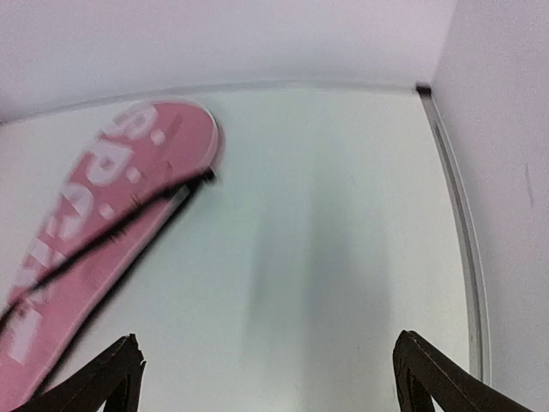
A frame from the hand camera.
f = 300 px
[request] Which is nearest the camera out of the spot at pixel <184, 136> and the spot at pixel <161, 334>?
[reply] The spot at pixel <161, 334>.
[request] Which is nearest the camera out of the spot at pixel <431, 131> and the spot at pixel <207, 326>?
[reply] The spot at pixel <207, 326>.
[request] Which is nearest the camera out of the spot at pixel <385, 251> and the spot at pixel <262, 191>?
[reply] The spot at pixel <385, 251>.
[request] Estimate how far from the lens the spot at pixel <25, 327> is. (Unit: cm)
[reply] 28.9 cm.
[request] Q: distance between the spot at pixel <262, 191> and the spot at pixel <161, 334> in cm?
[reply] 20.3 cm.
[request] what is distance between the spot at pixel <385, 251> and the spot at pixel <25, 327>
(Unit: cm)
[reply] 48.3 cm.
